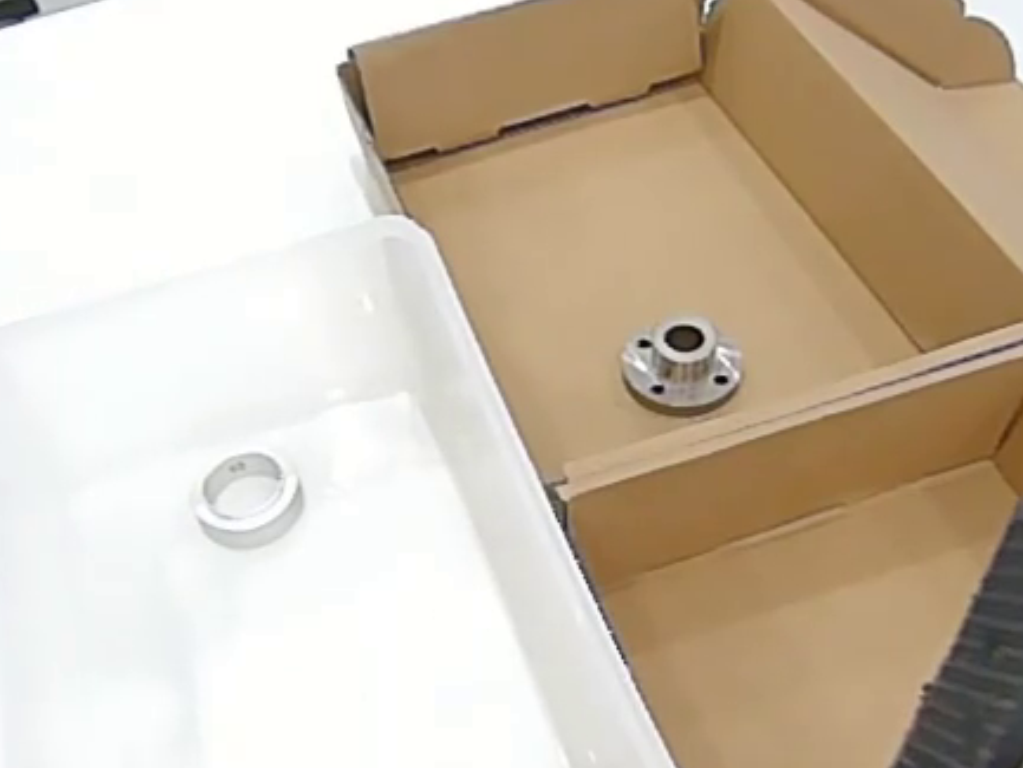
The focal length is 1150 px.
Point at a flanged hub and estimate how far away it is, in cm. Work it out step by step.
Location: (681, 369)
Edge pixels: (622, 367), (743, 367)
Size in pixels = 743 - 622 = 121 px
Physical size ~ 5.7 cm
Distance from the camera = focal length * physical size / size in pixels = 1150 * 5.7 / 121 = 54.2 cm
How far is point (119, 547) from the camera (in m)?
0.523
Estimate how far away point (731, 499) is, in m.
0.465
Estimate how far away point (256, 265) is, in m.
0.485
